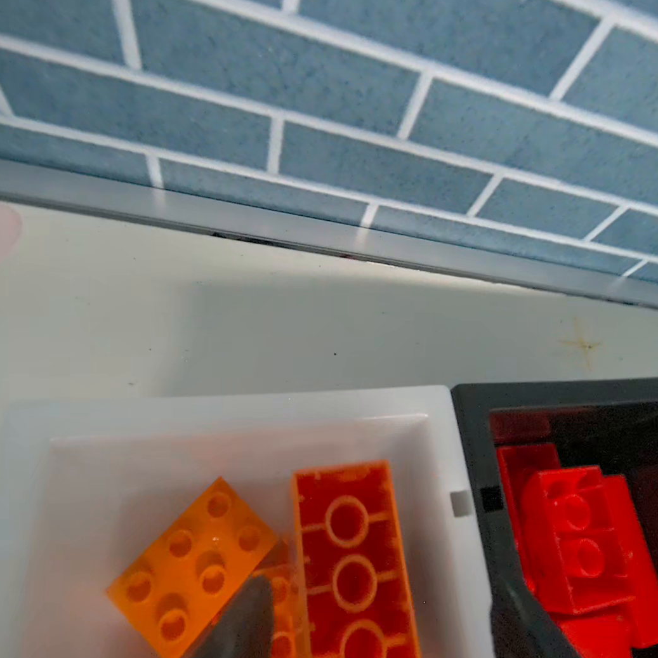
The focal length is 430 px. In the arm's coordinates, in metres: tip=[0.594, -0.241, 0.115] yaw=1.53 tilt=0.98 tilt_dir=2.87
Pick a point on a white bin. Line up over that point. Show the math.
White bin: at (234, 411)
Where the gripper would land: (304, 578)
Offset right in the picture: about -0.037 m
Offset up in the picture: about 0.039 m
Picture right, in the arm's axes = (cos(yaw), sin(yaw)) = (cos(1.53), sin(1.53)) = (0.041, 0.999)
Picture up, in the arm's axes = (-sin(yaw), cos(yaw)) = (-0.999, 0.041)
Move = offset right * picture right + offset up * picture up = -0.037 * (0.041, 0.999) + 0.039 * (-0.999, 0.041) = (-0.040, -0.035) m
Target = tip + move = (0.594, -0.241) + (-0.040, -0.035) = (0.554, -0.276) m
Length of the move = sqrt((-0.040)^2 + (-0.035)^2) = 0.053 m
Lined up already (within 0.02 m)? 0.053 >= 0.02, so no
